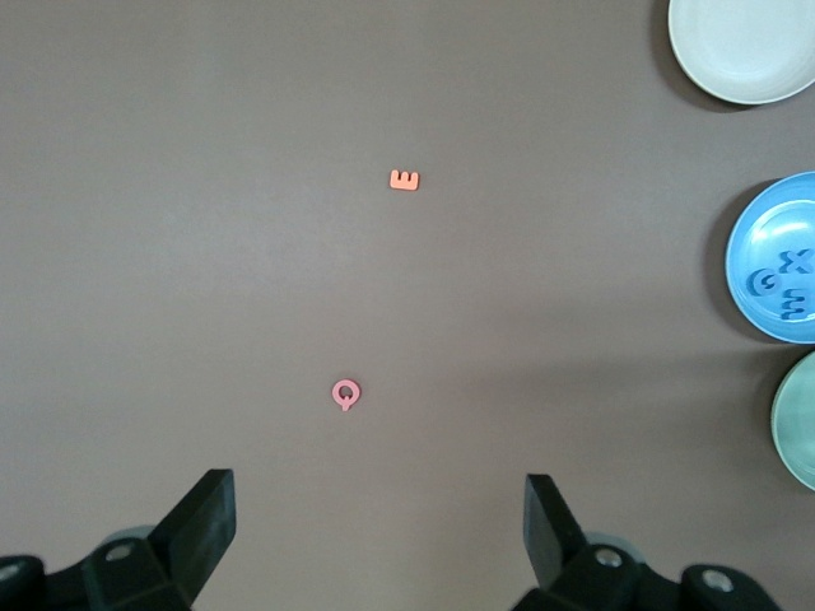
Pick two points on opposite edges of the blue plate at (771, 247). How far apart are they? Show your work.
Physical size ≈ 17.0 cm
Opposite edges: (770, 187), (770, 334)
Apparent size = 334 − 187 = 147 px
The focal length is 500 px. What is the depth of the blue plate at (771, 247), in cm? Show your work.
Depth = focal length × physical size ÷ apparent size = 500 × 17.0 ÷ 147 = 57.8 cm
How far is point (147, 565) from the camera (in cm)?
10.8
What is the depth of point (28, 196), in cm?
59.7
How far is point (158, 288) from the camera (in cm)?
60.5
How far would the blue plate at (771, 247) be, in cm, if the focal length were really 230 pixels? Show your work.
Depth = focal length × physical size ÷ apparent size = 230 × 17.0 ÷ 147 = 26.6 cm
